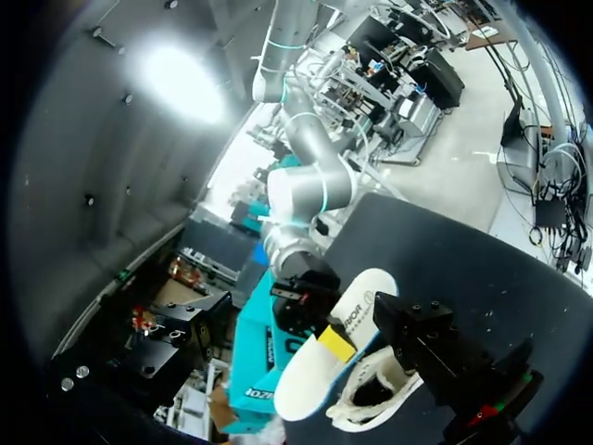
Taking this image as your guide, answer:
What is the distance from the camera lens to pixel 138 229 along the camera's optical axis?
2.929m

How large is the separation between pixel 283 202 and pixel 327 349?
0.252 metres

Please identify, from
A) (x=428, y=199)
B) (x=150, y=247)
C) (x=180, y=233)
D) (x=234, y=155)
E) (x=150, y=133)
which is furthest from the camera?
(x=234, y=155)

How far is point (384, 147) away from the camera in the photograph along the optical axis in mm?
2014

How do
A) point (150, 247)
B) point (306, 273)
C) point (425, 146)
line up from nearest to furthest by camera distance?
point (306, 273) < point (425, 146) < point (150, 247)

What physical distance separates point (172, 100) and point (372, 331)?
3440 millimetres

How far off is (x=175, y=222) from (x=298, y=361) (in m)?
5.227

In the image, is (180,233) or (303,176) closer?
(303,176)

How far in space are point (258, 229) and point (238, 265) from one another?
1.356 ft

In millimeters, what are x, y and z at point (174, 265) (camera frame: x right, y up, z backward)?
(-2639, -768, -3375)

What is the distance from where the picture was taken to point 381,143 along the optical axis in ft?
6.960

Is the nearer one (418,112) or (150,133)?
(418,112)

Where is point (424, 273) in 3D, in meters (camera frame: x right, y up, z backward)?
(0.234, -0.087, -0.314)

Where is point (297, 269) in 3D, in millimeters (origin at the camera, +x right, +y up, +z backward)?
(-6, -55, -260)

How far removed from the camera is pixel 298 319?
258mm

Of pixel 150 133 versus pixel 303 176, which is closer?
pixel 303 176

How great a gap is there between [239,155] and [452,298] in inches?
219.34

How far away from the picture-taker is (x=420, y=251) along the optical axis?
13.80 inches

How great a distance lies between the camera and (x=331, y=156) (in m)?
0.375

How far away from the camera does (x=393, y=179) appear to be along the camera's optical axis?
1.775 meters

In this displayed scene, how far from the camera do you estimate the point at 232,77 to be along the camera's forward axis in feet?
9.748

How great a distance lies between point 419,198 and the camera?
134.8 cm

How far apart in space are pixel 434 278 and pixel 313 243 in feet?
0.770
